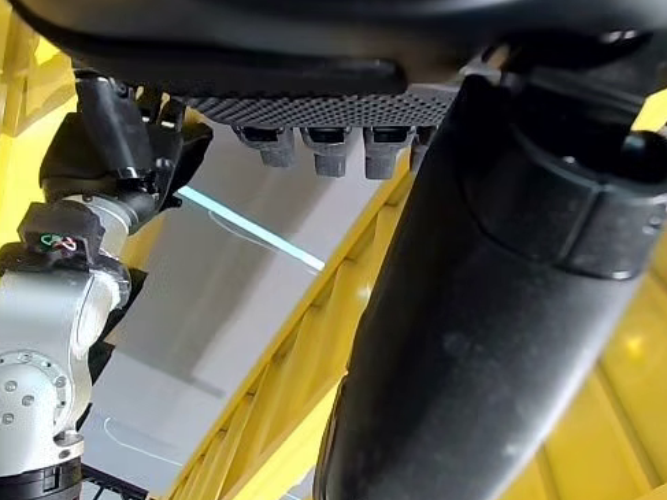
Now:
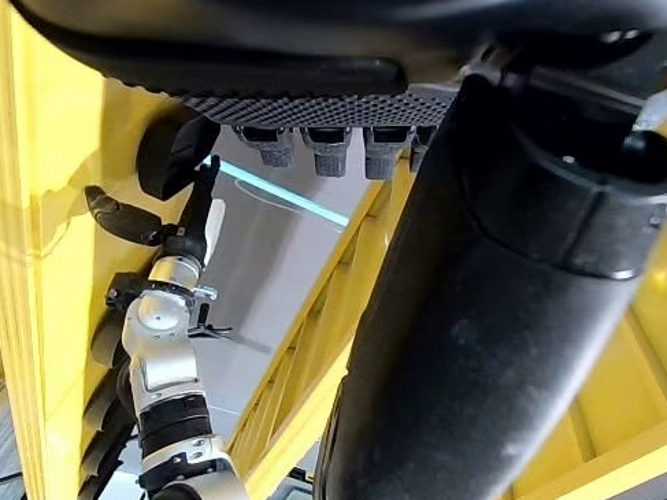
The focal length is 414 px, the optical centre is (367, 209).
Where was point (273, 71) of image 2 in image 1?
on the gripper
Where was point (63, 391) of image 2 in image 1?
out of view
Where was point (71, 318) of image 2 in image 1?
hidden
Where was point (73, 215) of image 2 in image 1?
hidden
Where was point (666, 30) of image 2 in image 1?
on the gripper
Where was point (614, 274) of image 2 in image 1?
on the gripper
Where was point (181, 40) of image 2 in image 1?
on the gripper
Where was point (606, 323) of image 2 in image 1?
on the gripper
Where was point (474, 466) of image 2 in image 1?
on the gripper
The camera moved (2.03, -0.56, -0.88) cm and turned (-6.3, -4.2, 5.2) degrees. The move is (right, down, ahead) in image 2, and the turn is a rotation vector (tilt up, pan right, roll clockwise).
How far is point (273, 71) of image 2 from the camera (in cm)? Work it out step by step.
Match in image 1: it moves with the camera, so can't triangulate
Estimated depth ≈ 6.5 cm
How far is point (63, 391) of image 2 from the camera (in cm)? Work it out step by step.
Match in image 1: out of view, so can't triangulate
Estimated depth ≈ 67.5 cm
